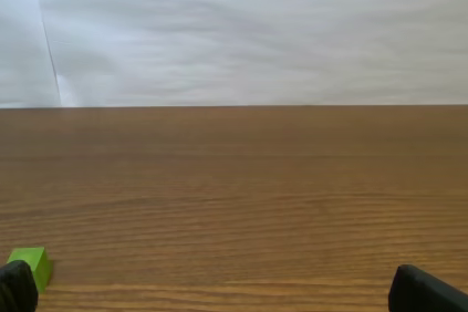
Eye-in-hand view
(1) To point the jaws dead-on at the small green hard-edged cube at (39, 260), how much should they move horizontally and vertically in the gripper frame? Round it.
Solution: 6 inches left, then 5 inches down
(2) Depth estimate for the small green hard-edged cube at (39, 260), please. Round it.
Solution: approx. 12 inches
